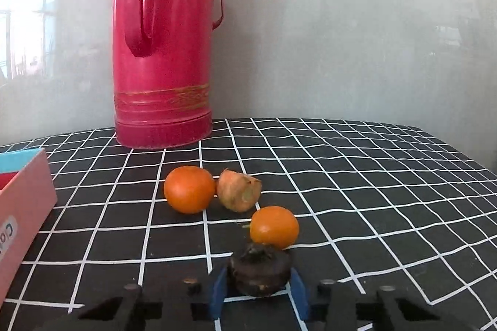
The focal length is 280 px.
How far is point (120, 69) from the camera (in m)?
0.288
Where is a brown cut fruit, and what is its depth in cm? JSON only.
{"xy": [239, 190], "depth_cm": 21.3}
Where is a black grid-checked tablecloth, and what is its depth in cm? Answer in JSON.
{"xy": [378, 191], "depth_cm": 28.0}
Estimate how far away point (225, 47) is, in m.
0.413
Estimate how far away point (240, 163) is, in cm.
31.1
